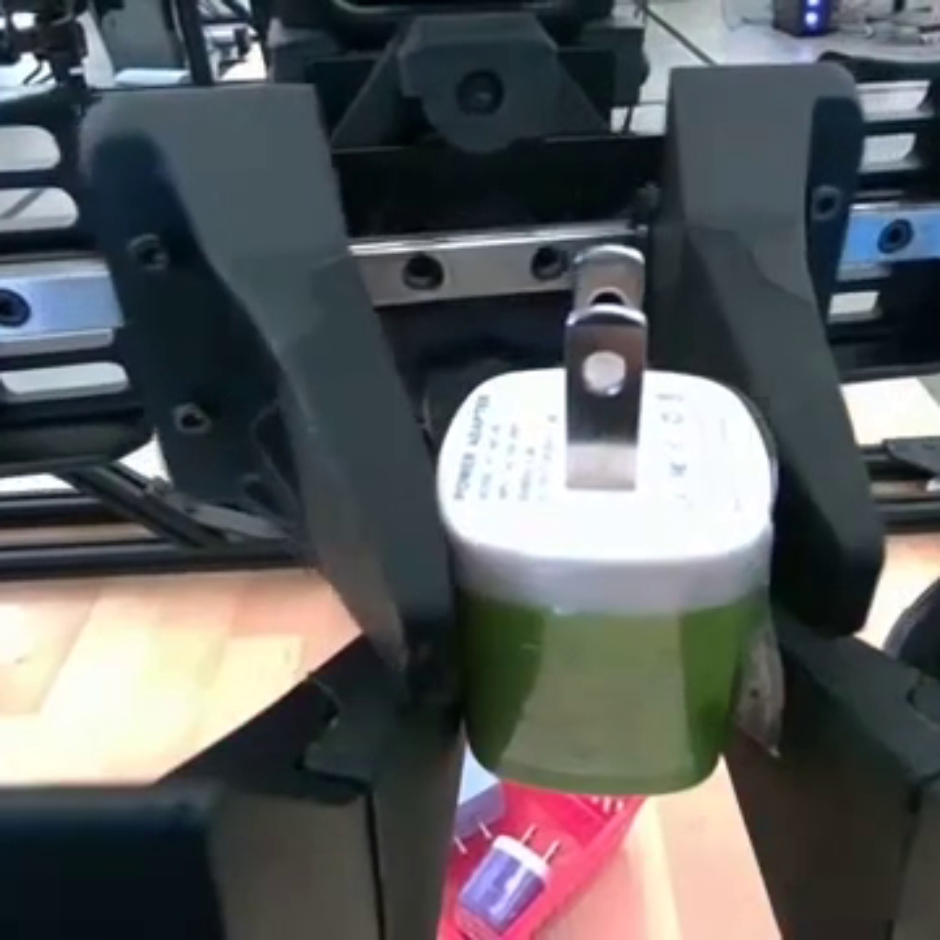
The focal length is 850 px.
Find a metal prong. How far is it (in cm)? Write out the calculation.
Location: (604, 327)
Edge pixels: (605, 306), (605, 489)
Apparent span = 489 - 306 = 183 px
True span ≈ 1.5 cm
Distance from the camera = focal length · true span / apparent span = 850 · 1.5 / 183 = 7.0 cm
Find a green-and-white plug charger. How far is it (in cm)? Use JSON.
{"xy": [604, 458], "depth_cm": 7.2}
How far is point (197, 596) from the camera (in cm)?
53.5
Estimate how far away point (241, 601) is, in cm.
52.9
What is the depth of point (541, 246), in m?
0.132
